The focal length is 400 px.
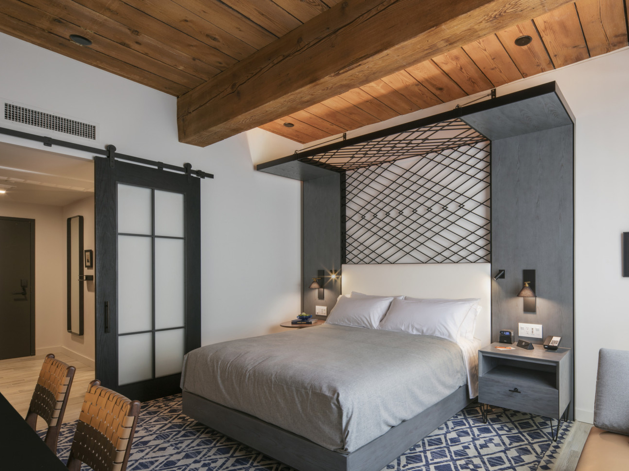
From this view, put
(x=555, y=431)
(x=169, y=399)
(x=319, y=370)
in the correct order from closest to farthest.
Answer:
1. (x=319, y=370)
2. (x=555, y=431)
3. (x=169, y=399)

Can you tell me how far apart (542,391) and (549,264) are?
1.05m

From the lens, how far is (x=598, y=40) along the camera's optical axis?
2905 millimetres

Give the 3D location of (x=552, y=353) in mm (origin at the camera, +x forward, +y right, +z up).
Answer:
(3002, 1791, -890)

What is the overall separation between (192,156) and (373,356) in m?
2.69

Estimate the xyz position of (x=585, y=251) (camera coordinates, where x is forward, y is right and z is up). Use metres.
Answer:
(3.17, 2.15, -0.13)

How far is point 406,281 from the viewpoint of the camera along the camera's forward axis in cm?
429

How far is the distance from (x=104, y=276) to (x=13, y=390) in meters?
1.99

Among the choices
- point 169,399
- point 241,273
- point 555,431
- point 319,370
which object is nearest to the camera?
point 319,370

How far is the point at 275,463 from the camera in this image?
2547 millimetres

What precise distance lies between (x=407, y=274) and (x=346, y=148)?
4.90 ft

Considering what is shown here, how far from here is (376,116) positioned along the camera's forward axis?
4.40 meters

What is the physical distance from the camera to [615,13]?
2.59 metres

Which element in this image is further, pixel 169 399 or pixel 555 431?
pixel 169 399

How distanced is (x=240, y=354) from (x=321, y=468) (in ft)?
3.22

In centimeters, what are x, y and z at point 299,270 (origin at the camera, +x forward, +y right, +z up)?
(528, -20, -46)

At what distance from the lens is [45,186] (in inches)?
182

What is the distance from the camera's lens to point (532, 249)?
134 inches

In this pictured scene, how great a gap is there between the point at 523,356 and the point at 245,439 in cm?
207

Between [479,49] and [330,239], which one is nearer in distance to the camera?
[479,49]

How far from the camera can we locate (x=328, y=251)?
16.4 ft

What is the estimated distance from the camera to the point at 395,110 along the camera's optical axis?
13.9 feet

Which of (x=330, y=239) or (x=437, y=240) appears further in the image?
(x=330, y=239)
